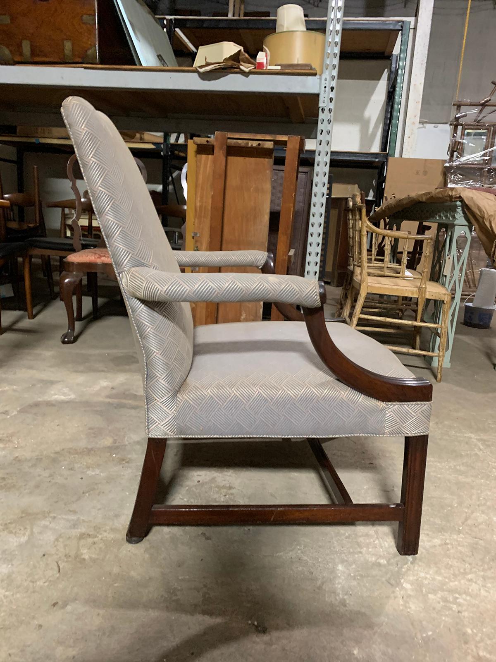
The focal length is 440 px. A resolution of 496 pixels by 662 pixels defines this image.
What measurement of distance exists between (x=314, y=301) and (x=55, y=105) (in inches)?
114

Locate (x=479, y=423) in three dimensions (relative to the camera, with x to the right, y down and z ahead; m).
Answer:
(0.94, 0.37, 1.76)

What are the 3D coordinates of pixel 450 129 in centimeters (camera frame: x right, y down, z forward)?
(254, -253, 548)

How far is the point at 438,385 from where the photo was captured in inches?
84.0

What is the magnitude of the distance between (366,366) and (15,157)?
565cm

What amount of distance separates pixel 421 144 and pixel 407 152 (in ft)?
4.64

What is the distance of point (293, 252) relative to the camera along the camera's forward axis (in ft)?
7.43

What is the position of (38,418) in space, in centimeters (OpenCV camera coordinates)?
(-76, 32, 158)

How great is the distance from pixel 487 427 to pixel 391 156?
140 inches

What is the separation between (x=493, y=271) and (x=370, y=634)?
3375 millimetres

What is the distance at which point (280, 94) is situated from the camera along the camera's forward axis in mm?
1956

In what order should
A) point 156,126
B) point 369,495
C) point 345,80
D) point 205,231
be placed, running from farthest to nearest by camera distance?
point 345,80 → point 156,126 → point 205,231 → point 369,495

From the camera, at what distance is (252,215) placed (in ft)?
6.76

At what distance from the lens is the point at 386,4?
16.7 ft

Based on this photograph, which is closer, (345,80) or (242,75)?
(242,75)

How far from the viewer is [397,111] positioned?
4.40 m

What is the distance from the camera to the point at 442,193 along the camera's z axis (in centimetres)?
218

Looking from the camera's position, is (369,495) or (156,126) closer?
(369,495)

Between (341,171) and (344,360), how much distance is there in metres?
4.53

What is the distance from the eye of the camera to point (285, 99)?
2279 mm

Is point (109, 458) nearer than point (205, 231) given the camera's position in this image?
Yes

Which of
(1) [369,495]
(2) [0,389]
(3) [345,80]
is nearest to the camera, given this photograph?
(1) [369,495]

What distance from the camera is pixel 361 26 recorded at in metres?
3.80
